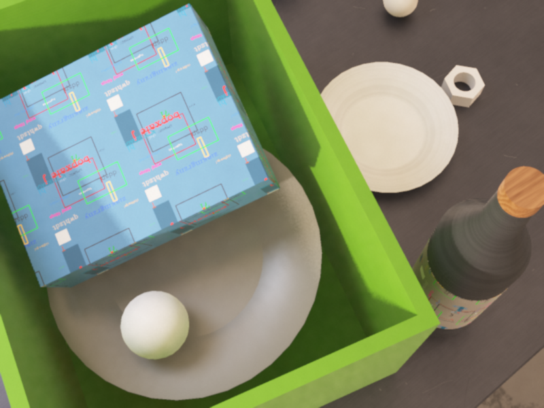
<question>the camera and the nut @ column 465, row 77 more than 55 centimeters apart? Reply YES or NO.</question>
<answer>YES</answer>
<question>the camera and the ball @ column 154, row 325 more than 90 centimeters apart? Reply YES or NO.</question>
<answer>NO</answer>
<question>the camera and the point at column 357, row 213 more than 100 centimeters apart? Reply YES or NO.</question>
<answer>NO</answer>
